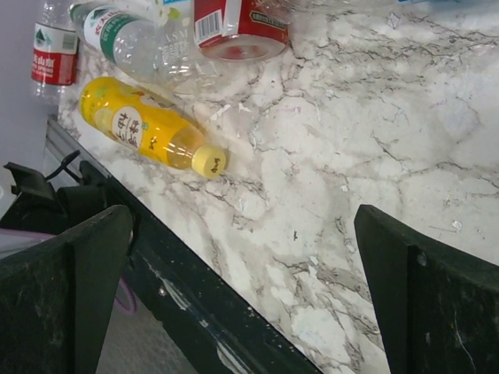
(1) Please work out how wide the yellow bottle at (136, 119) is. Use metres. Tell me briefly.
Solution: My estimate is 0.059 meters.
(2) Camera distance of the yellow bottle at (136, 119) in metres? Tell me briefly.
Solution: It's 0.400 meters away.
